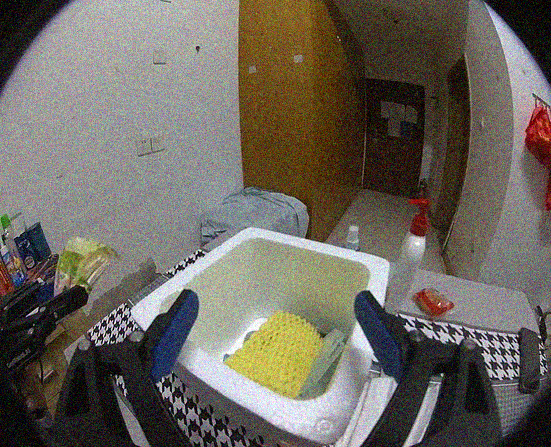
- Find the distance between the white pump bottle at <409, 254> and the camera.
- 0.263 meters
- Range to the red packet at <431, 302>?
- 0.293 meters
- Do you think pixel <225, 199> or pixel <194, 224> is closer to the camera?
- pixel <194, 224>
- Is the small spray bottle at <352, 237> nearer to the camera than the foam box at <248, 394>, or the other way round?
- the foam box
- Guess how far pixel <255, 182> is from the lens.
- 1.615 meters
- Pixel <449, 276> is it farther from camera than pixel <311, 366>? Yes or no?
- yes
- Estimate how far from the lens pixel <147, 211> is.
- 0.992 meters
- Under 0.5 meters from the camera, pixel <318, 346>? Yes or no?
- yes
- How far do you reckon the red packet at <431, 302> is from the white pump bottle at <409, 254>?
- 0.134 meters
